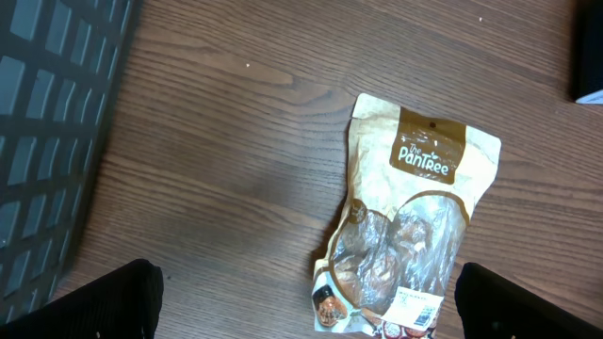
Suppose the right side of the image were blacked out. Would the part of the grey basket at (66, 37) be hidden?
a. no
b. yes
a
Would the NumPy slice img[:, img.shape[1] // 2:] include the snack bag at (424, 159)?
a. yes
b. no
a
Does the snack bag at (424, 159) come after or before the image centre in a right-to-left scan?
a. after
b. before
b
